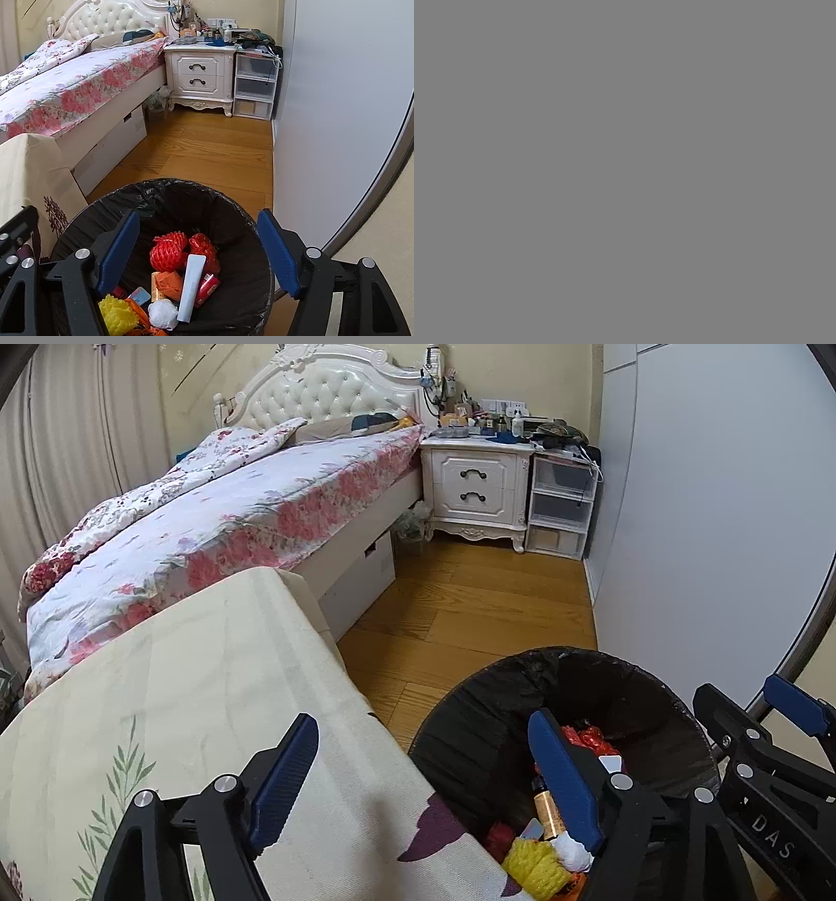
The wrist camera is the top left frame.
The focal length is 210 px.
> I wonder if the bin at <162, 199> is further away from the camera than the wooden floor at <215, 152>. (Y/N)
N
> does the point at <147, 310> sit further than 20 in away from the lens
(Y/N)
N
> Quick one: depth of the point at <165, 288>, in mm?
Around 235 mm.
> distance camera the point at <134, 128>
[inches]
Close to 49.0 in.
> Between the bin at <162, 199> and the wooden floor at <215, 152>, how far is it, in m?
It comes to 0.996 m.
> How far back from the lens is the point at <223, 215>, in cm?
The point at <223, 215> sits about 27.8 cm away.
